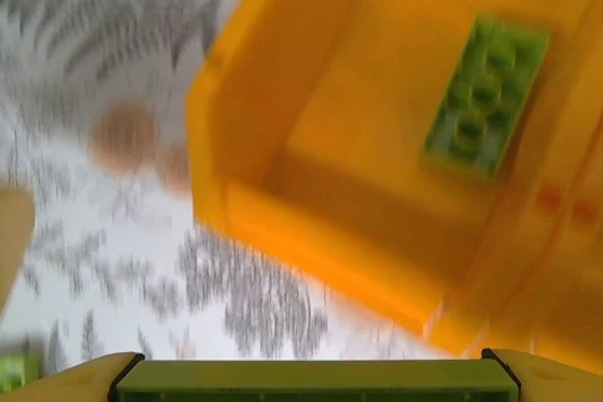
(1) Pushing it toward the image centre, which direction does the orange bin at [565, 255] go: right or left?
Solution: Left
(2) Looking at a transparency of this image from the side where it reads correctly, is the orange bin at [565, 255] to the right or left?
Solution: Right
